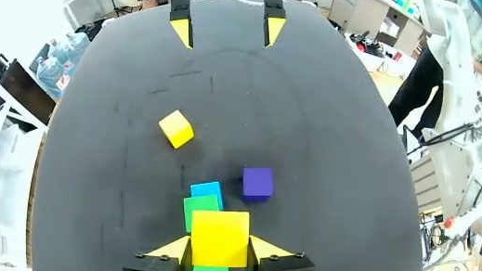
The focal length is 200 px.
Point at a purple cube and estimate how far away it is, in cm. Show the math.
Pixel: (258, 183)
Endpoints: (258, 168), (258, 200)
Span in the image = 200 - 168 = 32 px
True span ~ 3.4 cm
Depth = focal length * true span / span in the image = 200 * 3.4 / 32 = 21.2 cm
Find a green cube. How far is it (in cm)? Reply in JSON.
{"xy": [198, 202], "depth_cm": 16.7}
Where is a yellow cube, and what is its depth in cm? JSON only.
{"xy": [219, 232], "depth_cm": 11.2}
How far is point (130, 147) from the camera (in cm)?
25.9
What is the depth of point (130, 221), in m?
0.221
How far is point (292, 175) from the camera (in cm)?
23.2
